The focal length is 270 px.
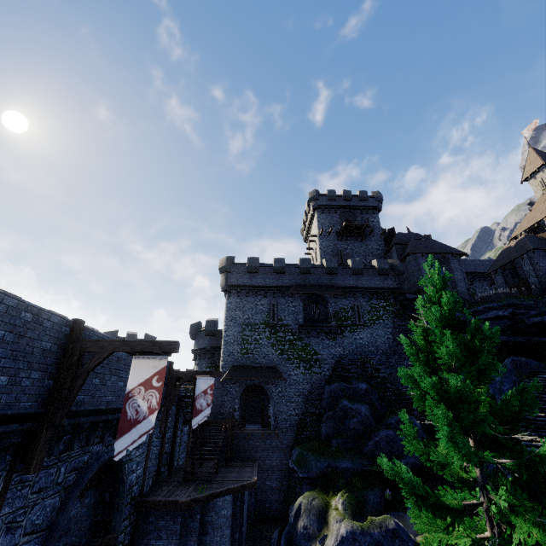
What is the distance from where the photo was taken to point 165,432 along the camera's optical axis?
17.8 m

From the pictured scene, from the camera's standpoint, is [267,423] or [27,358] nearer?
[27,358]

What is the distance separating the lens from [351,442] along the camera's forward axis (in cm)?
2127

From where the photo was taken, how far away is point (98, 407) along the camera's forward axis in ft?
32.6

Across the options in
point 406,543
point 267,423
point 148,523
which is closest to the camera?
point 406,543

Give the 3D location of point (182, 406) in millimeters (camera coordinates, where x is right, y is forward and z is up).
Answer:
(-7031, 21125, -10331)

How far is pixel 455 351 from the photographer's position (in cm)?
529

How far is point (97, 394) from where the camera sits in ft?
32.7

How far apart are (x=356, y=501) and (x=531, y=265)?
31.0 meters

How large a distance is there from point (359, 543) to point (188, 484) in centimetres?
1039

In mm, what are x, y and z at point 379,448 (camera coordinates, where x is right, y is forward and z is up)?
(7860, 20203, -12974)

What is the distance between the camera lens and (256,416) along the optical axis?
1208 inches

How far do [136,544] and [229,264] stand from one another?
23023 mm

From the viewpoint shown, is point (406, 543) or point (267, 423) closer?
point (406, 543)

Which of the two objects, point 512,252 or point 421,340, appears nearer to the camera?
point 421,340

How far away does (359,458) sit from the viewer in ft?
65.6

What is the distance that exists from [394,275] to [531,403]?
28165 mm

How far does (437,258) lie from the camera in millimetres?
33156

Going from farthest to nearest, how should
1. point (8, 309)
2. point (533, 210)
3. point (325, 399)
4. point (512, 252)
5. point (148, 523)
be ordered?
point (533, 210), point (512, 252), point (325, 399), point (148, 523), point (8, 309)

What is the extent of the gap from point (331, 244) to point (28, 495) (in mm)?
37439

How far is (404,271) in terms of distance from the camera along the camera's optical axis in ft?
114

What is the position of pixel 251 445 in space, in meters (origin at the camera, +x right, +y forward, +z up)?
(-1.94, 24.38, -15.42)

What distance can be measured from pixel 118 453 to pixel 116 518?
805cm
